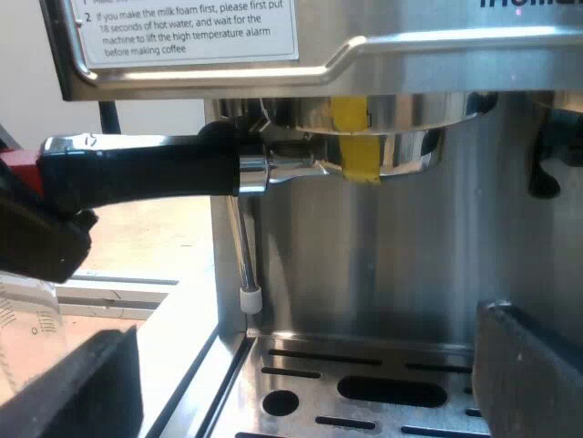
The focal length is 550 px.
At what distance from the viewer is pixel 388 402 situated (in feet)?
0.94

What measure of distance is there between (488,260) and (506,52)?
0.17 meters

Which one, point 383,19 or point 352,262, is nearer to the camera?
point 383,19

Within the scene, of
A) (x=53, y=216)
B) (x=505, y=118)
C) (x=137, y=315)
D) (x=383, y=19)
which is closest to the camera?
(x=383, y=19)

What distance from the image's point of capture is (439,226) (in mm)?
300

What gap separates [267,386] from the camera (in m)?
0.30

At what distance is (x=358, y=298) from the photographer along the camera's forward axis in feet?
1.07

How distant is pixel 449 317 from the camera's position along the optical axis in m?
0.32

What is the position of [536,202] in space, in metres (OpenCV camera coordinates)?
(0.121, -0.014, 0.287)

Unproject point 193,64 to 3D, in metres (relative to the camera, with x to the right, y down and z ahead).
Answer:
(-0.033, -0.050, 0.171)

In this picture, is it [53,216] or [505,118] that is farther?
[505,118]

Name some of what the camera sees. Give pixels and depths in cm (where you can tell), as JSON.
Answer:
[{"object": "holder", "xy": [405, 151], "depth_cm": 21.8}, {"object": "yellow tape", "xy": [351, 140]}, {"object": "drip tray", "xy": [364, 389], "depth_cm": 29.8}, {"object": "handle", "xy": [146, 173], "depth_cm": 21.8}, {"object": "steam wand", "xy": [242, 245], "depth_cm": 31.7}, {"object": "espresso machine", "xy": [437, 265], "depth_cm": 30.9}]

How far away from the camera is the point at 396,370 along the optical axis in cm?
30.9

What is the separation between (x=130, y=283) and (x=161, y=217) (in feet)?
0.68

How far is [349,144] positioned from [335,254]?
0.353 ft

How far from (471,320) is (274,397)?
0.390ft

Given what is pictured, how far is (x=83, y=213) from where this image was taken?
0.22 metres

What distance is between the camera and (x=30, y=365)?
37.3 cm
